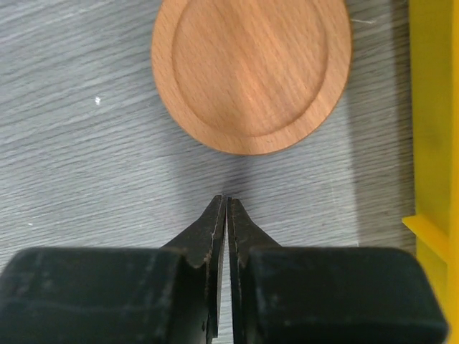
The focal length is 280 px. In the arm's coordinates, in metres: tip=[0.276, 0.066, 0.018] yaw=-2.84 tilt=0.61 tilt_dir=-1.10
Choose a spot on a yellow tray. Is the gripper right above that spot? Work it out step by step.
Yellow tray: at (434, 19)
Where the gripper would land: (225, 205)
Gap right in the picture ≈ 0.077 m
Gap up in the picture ≈ 0.084 m
Picture right, in the arm's axes = (cos(yaw), sin(yaw)) = (cos(-2.84), sin(-2.84)) = (-0.955, -0.297)
Picture up, in the arm's axes = (-sin(yaw), cos(yaw)) = (0.297, -0.955)
Move = gap right × picture right + gap up × picture up = 0.077 × (-0.955, -0.297) + 0.084 × (0.297, -0.955) = (-0.049, -0.103) m
Goal = tip + move = (0.276, 0.066) + (-0.049, -0.103) = (0.227, -0.037) m
Distance to move = √((-0.049)² + (-0.103)²) = 0.114 m
Lined up (within 0.02 m)? 0.114 ≥ 0.02, so no
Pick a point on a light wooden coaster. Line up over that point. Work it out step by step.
Light wooden coaster: at (251, 73)
Where the gripper would land: (225, 205)
Gap right in the picture ≈ 0.012 m
Gap up in the picture ≈ 0.066 m
Picture right, in the arm's axes = (cos(yaw), sin(yaw)) = (cos(-2.84), sin(-2.84)) = (-0.955, -0.297)
Picture up, in the arm's axes = (-sin(yaw), cos(yaw)) = (0.297, -0.955)
Move = gap right × picture right + gap up × picture up = 0.012 × (-0.955, -0.297) + 0.066 × (0.297, -0.955) = (0.008, -0.067) m
Goal = tip + move = (0.276, 0.066) + (0.008, -0.067) = (0.284, -0.001) m
Distance to move = √(0.008² + (-0.067)²) = 0.067 m
Lined up before moving (within 0.02 m)? 0.067 ≥ 0.02, so no
